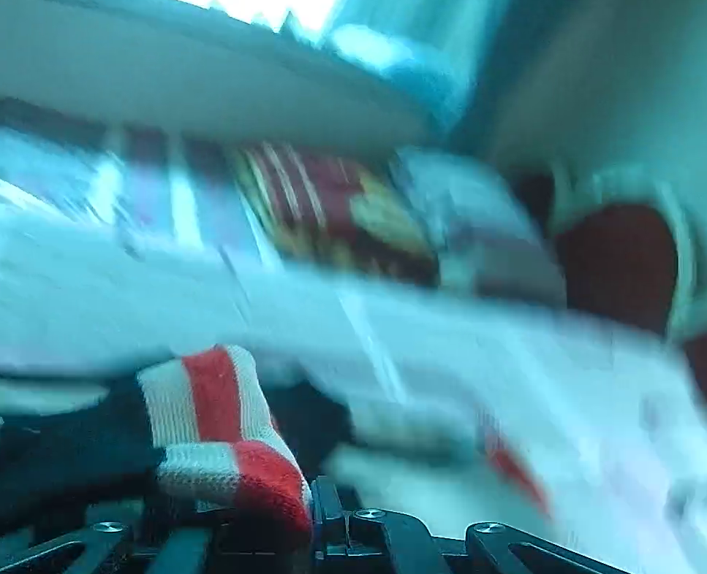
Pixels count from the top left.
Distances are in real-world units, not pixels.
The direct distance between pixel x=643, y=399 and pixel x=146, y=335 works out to 58.7 centimeters.
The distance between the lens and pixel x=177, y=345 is 33.1 centimeters.
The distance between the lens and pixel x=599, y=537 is 35.0 centimeters.
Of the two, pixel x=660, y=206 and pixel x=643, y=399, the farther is pixel x=660, y=206.
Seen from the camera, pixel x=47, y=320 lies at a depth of 29.2 centimeters.
